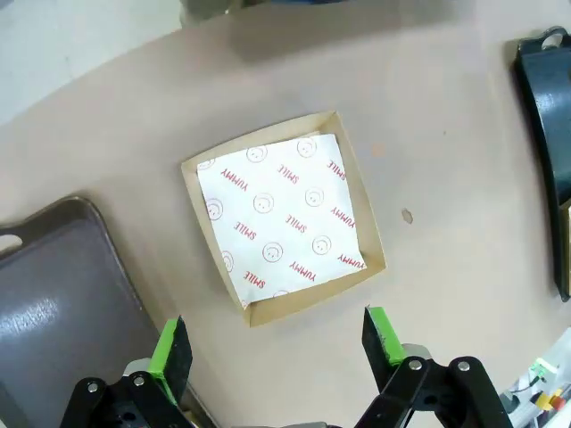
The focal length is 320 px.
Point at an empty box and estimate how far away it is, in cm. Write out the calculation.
Pixel: (284, 217)
Edge pixels: (255, 131), (318, 301)
Span in pixels = √((318 - 255)² + (301 - 131)²) = 181 px
Real span ≈ 15.0 cm
Depth = focal length × real span / span in pixels = 320 × 15.0 / 181 = 26.5 cm
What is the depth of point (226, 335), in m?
0.28
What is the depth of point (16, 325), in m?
0.24
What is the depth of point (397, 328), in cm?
31.4
